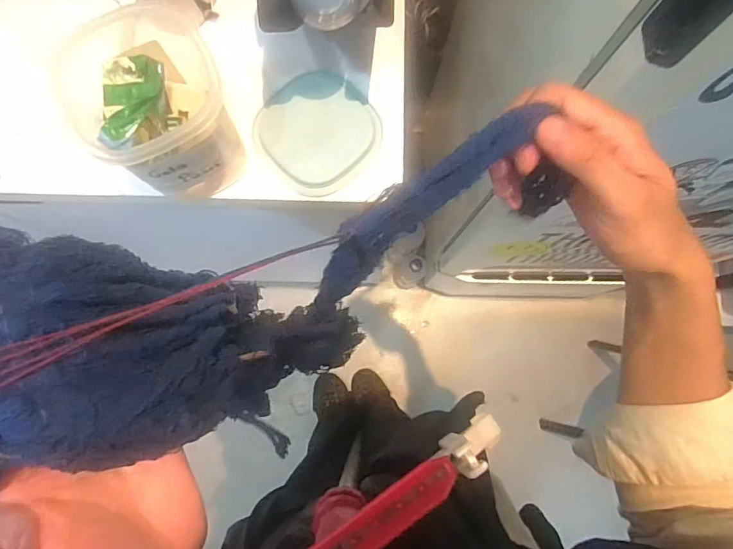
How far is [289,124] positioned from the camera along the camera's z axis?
55.4cm

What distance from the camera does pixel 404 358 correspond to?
144.1cm

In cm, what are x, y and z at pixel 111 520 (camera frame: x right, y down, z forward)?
(-11.5, 11.0, 21.6)

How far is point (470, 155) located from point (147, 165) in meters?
0.332

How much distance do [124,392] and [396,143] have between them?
0.434 m

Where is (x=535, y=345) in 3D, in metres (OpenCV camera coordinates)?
(0.490, 0.206, 1.396)

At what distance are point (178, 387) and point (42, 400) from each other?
0.198 feet

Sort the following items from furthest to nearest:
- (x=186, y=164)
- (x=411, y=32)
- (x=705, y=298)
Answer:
(x=411, y=32) > (x=186, y=164) > (x=705, y=298)

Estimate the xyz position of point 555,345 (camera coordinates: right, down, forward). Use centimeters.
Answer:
(54.0, 20.2, 137.4)

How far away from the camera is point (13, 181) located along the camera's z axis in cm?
57.6

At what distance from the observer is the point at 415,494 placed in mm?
278

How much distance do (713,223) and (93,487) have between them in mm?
803

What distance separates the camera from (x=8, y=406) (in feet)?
0.585

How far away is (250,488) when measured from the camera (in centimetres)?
140.0

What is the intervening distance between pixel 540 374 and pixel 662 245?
123.4 centimetres

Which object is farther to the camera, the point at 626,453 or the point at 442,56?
the point at 442,56

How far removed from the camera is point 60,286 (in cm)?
20.1

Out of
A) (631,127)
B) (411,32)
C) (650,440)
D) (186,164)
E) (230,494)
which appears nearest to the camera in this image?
(631,127)

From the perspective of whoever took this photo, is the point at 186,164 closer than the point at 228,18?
Yes

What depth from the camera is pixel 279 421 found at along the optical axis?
1.454 meters

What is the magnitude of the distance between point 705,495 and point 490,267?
0.879 metres

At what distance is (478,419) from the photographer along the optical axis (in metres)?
0.317

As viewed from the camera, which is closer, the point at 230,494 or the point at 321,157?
the point at 321,157
